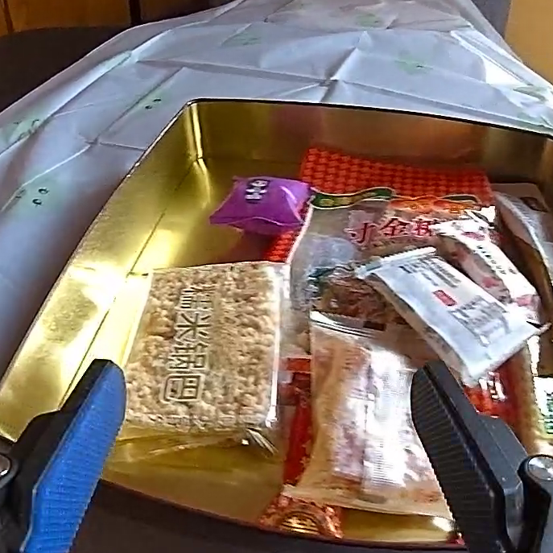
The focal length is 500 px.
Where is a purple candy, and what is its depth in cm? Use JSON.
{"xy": [263, 199], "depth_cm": 28.7}
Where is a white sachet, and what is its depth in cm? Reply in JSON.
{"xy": [456, 308], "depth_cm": 20.1}
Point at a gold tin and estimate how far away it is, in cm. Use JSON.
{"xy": [352, 117], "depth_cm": 33.5}
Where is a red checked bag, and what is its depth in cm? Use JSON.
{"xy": [400, 191], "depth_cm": 32.6}
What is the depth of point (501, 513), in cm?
6.3
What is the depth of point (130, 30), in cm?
62.7
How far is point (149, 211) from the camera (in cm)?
30.8
